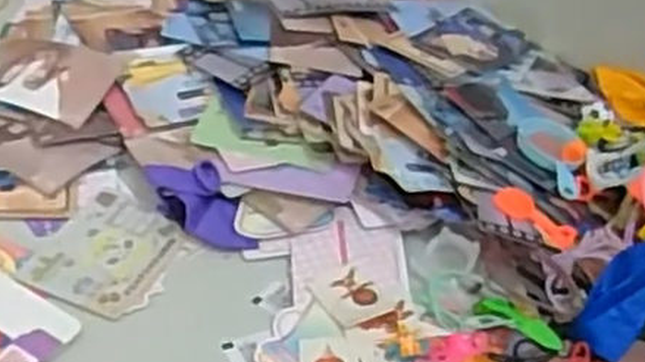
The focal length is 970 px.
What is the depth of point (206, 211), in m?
0.534
